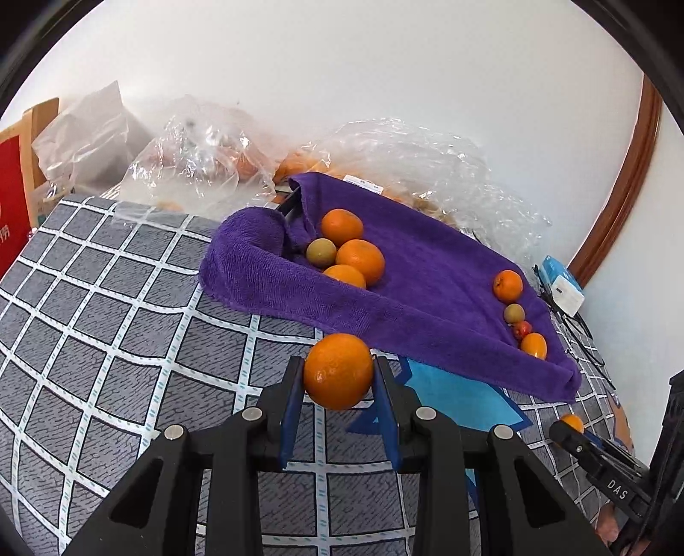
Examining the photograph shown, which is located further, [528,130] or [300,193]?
[528,130]

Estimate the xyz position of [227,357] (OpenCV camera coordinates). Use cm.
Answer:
(-6.1, 3.4, 13.5)

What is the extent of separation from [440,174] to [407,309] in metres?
0.321

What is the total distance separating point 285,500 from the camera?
0.298ft

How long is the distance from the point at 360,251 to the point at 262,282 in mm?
83

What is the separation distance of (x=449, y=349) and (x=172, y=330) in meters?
0.180

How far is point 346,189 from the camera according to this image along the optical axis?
303mm

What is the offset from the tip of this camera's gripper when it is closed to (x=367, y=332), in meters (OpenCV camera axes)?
(0.019, -0.012, 0.035)

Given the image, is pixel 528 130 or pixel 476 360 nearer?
pixel 476 360

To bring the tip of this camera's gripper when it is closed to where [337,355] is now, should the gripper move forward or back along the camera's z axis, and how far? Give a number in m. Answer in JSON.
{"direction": "back", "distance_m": 0.025}

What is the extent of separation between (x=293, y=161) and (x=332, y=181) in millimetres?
87

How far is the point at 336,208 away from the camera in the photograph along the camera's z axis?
0.992 feet

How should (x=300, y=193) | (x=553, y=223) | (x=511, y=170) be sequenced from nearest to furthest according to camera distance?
(x=300, y=193) < (x=511, y=170) < (x=553, y=223)

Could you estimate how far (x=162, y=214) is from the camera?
190mm

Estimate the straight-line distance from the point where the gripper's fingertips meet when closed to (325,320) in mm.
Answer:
40

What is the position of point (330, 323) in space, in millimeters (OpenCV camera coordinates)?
(-4, 17, 165)

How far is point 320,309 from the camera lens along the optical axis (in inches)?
6.35

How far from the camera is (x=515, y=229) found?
1.245ft

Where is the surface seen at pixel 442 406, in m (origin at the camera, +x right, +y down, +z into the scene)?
(0.071, 0.075, 0.158)

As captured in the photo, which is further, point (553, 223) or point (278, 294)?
point (553, 223)

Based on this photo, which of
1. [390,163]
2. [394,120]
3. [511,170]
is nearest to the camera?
[394,120]

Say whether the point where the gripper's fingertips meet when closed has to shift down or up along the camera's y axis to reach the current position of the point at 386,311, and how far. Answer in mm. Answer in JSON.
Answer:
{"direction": "up", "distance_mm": 26}

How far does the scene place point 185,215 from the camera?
0.198 meters

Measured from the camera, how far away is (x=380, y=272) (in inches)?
8.17

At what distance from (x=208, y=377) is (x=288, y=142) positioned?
0.401 metres

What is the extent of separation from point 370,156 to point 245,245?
0.291 meters

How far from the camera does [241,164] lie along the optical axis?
0.812 ft
